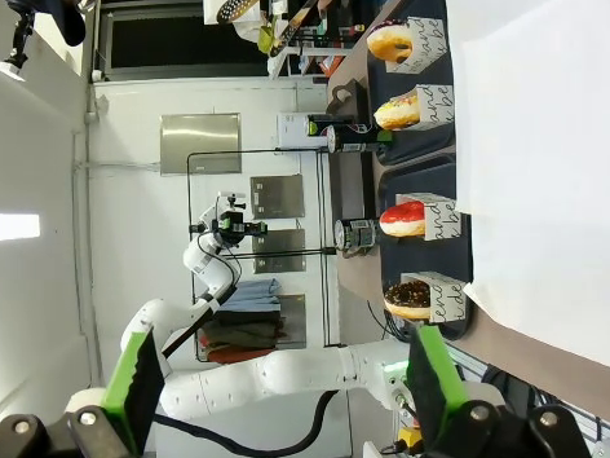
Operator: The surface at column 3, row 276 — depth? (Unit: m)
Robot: Depth: 2.570 m.
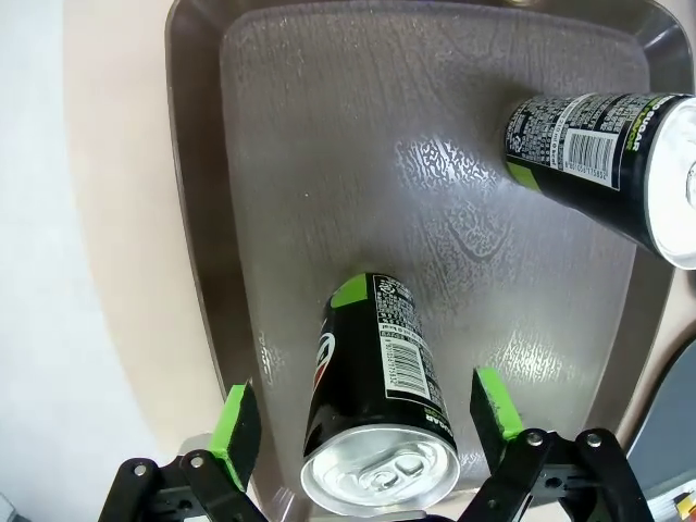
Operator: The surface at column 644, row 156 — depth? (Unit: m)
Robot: Depth: 0.080 m.
